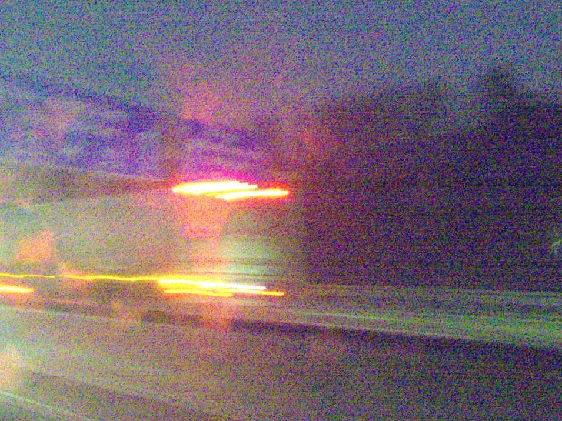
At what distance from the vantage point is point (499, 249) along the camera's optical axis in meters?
31.7

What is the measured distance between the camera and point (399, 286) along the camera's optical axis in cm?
3226

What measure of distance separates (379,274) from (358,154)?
53.8 ft

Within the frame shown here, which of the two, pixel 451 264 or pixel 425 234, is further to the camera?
pixel 425 234

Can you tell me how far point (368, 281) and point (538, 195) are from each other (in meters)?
11.1

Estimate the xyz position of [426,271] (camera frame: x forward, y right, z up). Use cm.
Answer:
(3247, 794, -329)

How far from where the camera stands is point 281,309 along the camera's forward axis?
14886 mm

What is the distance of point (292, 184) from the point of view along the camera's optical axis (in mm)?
15174

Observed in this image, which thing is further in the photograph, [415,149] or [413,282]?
[415,149]

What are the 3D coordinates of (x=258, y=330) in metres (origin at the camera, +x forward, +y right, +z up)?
(14.82, -0.59, -2.97)

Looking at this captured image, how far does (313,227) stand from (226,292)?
10.9ft

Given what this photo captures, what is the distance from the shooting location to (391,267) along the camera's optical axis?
34.7 m

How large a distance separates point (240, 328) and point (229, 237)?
2.36 m

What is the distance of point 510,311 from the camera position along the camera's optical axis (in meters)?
25.0

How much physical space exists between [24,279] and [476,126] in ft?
105

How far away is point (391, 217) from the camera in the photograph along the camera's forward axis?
3981 centimetres

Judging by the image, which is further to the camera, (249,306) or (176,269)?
(176,269)

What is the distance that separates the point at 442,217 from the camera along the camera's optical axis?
37488mm

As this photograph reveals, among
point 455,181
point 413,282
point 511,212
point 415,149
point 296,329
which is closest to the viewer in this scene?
point 296,329

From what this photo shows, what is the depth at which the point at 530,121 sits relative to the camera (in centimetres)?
3964

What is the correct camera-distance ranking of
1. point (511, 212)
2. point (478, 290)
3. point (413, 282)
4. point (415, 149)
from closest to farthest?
1. point (478, 290)
2. point (413, 282)
3. point (511, 212)
4. point (415, 149)

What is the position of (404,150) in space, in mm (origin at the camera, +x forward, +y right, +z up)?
(46120, 9451, 4446)

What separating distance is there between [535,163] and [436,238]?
9797mm
